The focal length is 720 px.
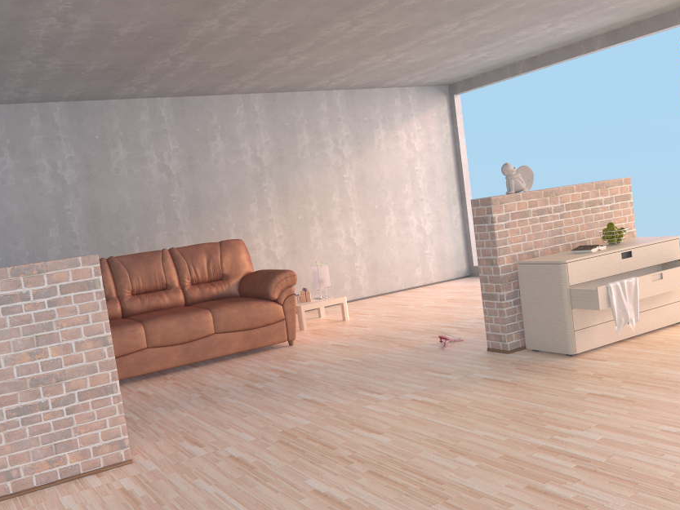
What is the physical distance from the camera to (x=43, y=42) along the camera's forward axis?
482 cm

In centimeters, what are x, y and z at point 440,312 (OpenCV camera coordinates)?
(96, 55, 691)

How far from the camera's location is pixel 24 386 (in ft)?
10.9

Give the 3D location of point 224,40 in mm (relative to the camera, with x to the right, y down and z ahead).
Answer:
(-867, -1602, 5437)

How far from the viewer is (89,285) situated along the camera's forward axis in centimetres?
348

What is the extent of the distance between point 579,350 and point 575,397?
91 cm

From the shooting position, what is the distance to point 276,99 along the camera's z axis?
8068mm

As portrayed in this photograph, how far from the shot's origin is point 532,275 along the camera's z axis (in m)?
4.74

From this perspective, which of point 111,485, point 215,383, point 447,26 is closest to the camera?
point 111,485

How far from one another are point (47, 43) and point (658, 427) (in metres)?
4.34

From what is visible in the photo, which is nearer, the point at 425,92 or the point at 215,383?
the point at 215,383

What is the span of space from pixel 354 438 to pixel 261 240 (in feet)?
15.3

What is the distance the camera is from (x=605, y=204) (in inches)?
212

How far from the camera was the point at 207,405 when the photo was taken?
14.9ft

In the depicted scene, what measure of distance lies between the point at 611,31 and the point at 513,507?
5.94 metres

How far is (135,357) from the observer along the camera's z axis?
5.49 m

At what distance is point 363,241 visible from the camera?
8.64 m

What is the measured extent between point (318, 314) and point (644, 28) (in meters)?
4.19

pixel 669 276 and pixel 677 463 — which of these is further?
pixel 669 276

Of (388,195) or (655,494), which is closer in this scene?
(655,494)

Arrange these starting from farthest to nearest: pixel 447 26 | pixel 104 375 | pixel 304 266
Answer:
pixel 304 266 > pixel 447 26 > pixel 104 375

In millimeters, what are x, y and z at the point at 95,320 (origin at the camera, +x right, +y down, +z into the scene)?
(-1193, 318, 3491)

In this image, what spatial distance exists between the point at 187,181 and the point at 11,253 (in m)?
1.86
